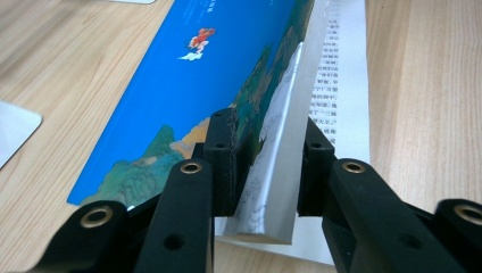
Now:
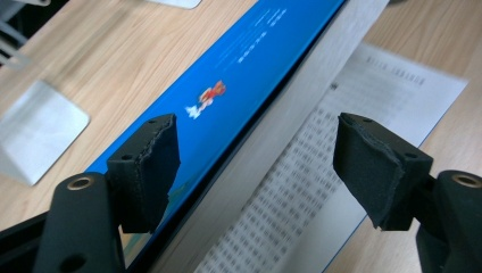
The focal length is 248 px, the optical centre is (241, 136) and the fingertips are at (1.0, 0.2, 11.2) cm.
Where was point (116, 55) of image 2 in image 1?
[67, 51]
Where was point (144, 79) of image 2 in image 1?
[108, 70]
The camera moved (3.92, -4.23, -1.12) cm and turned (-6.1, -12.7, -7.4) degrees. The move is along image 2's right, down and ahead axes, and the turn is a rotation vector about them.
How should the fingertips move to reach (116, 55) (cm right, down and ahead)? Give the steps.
Match in image 1: (67, 51)
Lens distortion: small
With the camera's turn undone = (67, 51) rotated by (6.1, 12.7, 7.4) degrees = (146, 15)
Shift in y = 15 - 55 = -40 px
Pixels from centre = 15 - 136 = -121 px
Depth = (focal length · move down - pixels from centre · move ahead) / shift = (248 · (-4.23) - (-121) · (-1.12)) / (-40) = (-1049.04 - 135.52) / (-40) = -1184.56 / (-40) = 29.6 cm
Right of the camera ≈ -15.0 cm
Down from the camera ≈ -9.8 cm
From the fingertips = (right, down, depth) - fingertips = (-15.0, -9.8, 29.6) - (1.0, 0.2, 11.2) = (-16.0, -10.0, 18.4) cm
Is that point where the fingertips would close? no
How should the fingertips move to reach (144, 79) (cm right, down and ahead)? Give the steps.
Match in image 1: (108, 70)
Lens distortion: small
With the camera's turn undone = (108, 70) rotated by (6.1, 12.7, 7.4) degrees = (179, 35)
Shift in y = 35 - 79 = -44 px
Pixels from centre = 35 - 136 = -101 px
Depth = (focal length · move down - pixels from centre · move ahead) / shift = (248 · (-4.23) - (-101) · (-1.12)) / (-44) = (-1049.04 - 113.12) / (-44) = -1162.16 / (-44) = 26.4 cm
Right of the camera = (x - centre x) · depth / focal length = (144 - 241) · 26.4 / 248 = -10.3 cm
Down from the camera = (y - centre y) · depth / focal length = (79 - 136) · 26.4 / 248 = -6.1 cm
From the fingertips = (right, down, depth) - fingertips = (-10.3, -6.1, 26.4) - (1.0, 0.2, 11.2) = (-11.3, -6.3, 15.2) cm
Is that point where the fingertips would close? no
